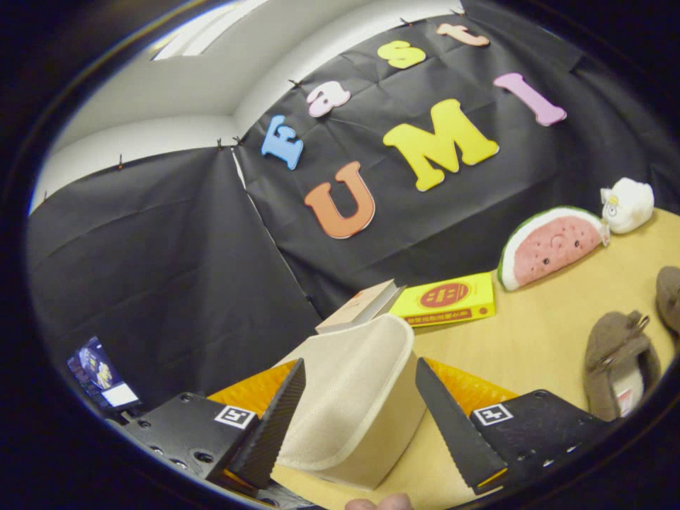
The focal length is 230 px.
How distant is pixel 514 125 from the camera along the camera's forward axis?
19.44 inches

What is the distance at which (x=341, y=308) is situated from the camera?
71.2 centimetres

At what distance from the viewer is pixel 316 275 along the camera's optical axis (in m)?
1.160

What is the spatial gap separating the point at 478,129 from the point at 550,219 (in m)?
0.499

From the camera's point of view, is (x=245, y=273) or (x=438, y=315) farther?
(x=245, y=273)

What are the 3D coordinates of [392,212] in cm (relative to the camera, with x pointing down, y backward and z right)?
(-19.5, -87.1, 20.2)

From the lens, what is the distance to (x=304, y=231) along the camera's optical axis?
1134mm

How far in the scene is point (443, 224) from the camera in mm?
759

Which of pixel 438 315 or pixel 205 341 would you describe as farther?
pixel 205 341

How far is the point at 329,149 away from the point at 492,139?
0.705m

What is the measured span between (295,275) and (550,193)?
1.260 metres

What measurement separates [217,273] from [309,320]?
21.41 inches

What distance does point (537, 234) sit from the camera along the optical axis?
0.363 metres

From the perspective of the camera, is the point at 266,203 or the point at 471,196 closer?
the point at 471,196

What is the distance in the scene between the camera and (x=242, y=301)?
1015 mm

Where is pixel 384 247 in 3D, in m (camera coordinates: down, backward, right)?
(-0.035, -0.918, 0.179)

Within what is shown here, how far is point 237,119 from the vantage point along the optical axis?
142.0 cm

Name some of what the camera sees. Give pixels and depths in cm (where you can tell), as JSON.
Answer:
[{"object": "cream storage box lid", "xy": [353, 397]}, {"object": "person", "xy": [378, 503]}, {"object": "wood tabletop", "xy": [545, 333], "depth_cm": 23.1}, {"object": "tan book", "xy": [360, 304], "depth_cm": 63.5}, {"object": "yellow box", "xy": [449, 299], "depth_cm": 47.7}]
